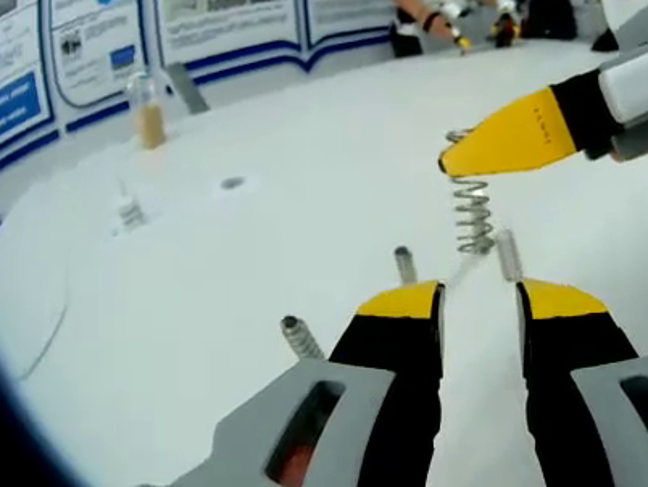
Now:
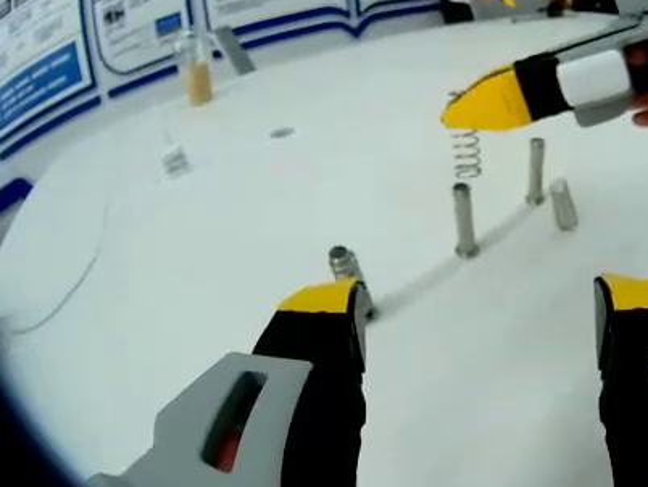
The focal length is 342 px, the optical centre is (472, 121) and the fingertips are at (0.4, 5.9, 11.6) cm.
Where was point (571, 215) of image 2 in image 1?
[516, 269]
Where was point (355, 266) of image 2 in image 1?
[307, 334]
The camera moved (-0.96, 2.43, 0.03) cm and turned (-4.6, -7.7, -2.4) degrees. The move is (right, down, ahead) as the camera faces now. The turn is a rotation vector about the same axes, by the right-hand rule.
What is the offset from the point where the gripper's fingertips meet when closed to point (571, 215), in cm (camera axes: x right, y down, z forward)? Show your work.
Same point in image 1: (516, 269)
Lens distortion: too large to triangulate
Estimated depth ≈ 25.3 cm
Right of the camera ≈ 7.7 cm
Down from the camera ≈ 7.4 cm
From the fingertips = (right, down, depth) - fingertips = (7.7, 7.4, 25.3) - (0.4, 5.9, 11.6) = (7.3, 1.5, 13.7) cm
Is that point where the fingertips would close? no
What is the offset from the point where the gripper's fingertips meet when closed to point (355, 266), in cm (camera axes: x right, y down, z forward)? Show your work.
Same point in image 1: (307, 334)
Lens distortion: too large to triangulate
Estimated depth ≈ 16.5 cm
Right of the camera ≈ -6.3 cm
Down from the camera ≈ 7.8 cm
From the fingertips = (right, down, depth) - fingertips = (-6.3, 7.8, 16.5) - (0.4, 5.9, 11.6) = (-6.7, 1.9, 4.9) cm
Is that point where the fingertips would close? no
